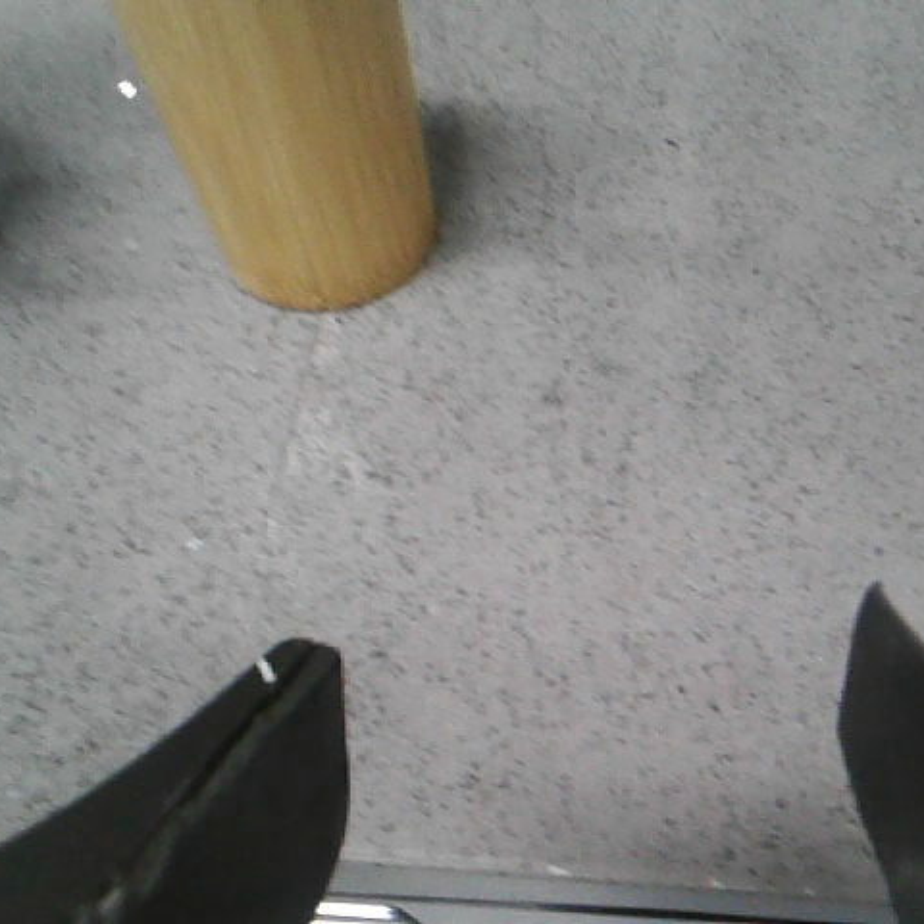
Input: What depth does the camera see the tall yellow-brown bamboo cylinder at in mm? A rough figure will do. Tell me briefly.
Output: It's roughly 265mm from the lens.
Input: What translation, sideways and vertical only, points the jaws at the tall yellow-brown bamboo cylinder in mm? A rough figure will do. Tell me briefly.
Output: That's 83mm to the left and 67mm up.
